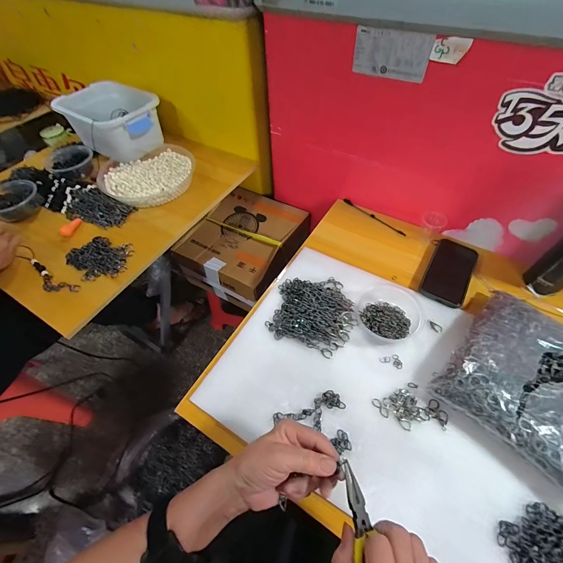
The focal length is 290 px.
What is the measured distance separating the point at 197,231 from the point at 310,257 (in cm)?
42.1

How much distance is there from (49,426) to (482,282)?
55.12 inches

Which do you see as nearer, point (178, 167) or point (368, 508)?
point (368, 508)

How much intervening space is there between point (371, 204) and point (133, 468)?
102.7 cm

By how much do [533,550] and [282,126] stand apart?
0.853 metres

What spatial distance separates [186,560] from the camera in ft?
0.998

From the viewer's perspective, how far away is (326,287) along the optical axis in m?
0.575

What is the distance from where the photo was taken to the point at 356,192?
0.737 metres

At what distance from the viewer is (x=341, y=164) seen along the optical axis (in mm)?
699

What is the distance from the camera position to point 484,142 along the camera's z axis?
54.3 cm

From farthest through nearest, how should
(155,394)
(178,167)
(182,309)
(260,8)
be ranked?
(182,309) → (155,394) → (178,167) → (260,8)

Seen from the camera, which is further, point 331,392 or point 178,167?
point 178,167

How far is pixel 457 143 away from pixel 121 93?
104.5cm

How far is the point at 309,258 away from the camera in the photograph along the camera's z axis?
2.059 ft

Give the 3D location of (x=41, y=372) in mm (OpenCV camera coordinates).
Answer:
(-960, 364, 1147)

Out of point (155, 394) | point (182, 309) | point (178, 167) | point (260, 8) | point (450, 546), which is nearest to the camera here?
point (450, 546)

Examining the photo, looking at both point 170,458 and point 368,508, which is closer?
point 368,508

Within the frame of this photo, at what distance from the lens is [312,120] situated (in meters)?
0.663

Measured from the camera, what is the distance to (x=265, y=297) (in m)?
0.577

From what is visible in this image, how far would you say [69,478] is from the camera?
2.882ft

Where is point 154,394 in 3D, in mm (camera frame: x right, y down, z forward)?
(-453, 405, 1027)

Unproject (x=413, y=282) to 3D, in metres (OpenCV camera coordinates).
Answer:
(0.274, 0.003, 0.594)

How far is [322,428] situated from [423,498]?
0.154 m
